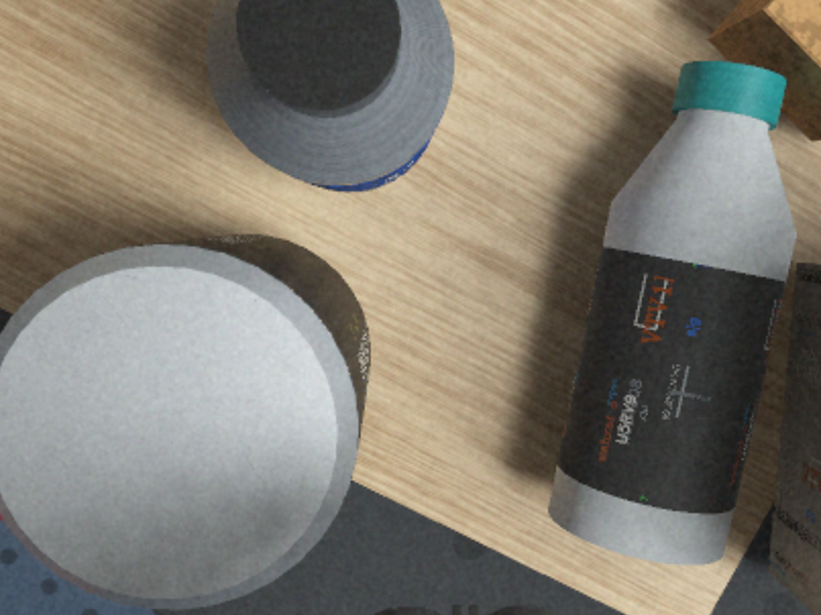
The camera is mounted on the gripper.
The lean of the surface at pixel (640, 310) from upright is 47°.
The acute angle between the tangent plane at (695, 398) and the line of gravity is 90°.
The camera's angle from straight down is 6°.
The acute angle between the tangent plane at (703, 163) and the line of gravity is 53°.
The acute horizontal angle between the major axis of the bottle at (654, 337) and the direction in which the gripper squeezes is 79°.
